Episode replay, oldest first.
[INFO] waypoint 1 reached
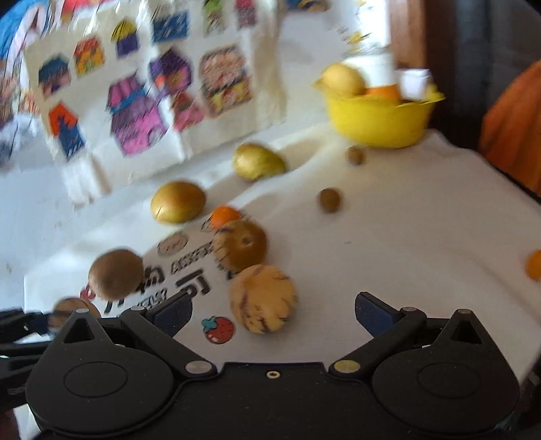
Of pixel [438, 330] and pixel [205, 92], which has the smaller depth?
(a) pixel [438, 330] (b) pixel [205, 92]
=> a
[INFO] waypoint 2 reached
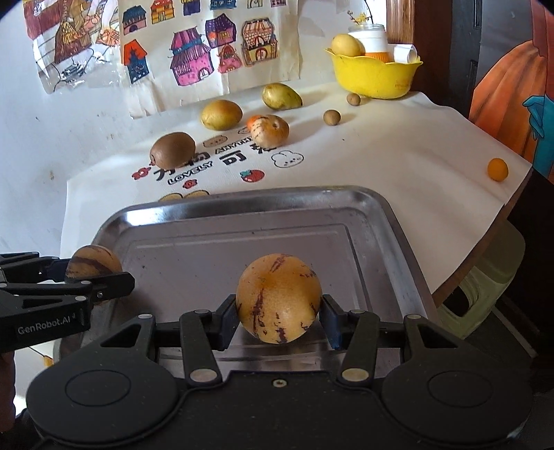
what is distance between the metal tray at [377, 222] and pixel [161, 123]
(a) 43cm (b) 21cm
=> a
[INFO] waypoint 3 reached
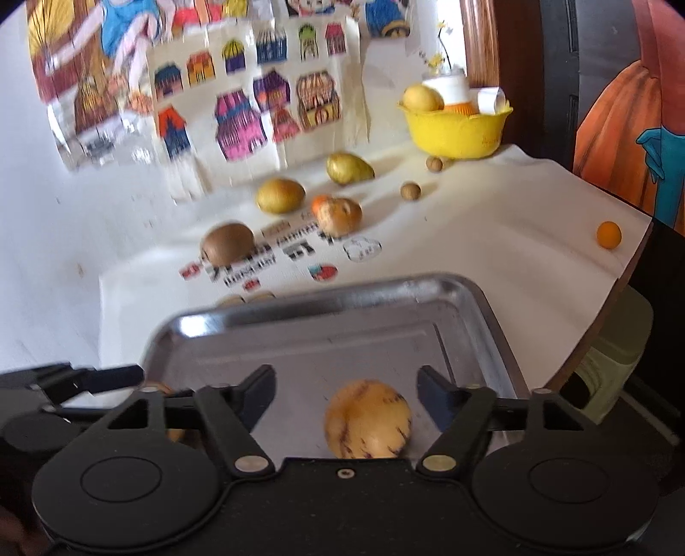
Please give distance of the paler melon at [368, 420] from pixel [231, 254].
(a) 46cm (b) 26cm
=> b
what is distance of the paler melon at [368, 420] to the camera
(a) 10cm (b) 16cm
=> b
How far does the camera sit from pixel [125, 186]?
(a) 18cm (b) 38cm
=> b
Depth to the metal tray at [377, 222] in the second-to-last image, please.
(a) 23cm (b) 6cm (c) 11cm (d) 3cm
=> a
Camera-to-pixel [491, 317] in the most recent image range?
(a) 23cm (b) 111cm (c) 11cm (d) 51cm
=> a
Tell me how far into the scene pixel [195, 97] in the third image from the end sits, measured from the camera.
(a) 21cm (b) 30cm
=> b
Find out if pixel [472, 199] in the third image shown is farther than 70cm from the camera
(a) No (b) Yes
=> a
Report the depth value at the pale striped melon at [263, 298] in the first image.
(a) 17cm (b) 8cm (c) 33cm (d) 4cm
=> a
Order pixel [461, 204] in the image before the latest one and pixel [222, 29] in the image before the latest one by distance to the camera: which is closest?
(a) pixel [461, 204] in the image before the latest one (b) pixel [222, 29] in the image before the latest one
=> a
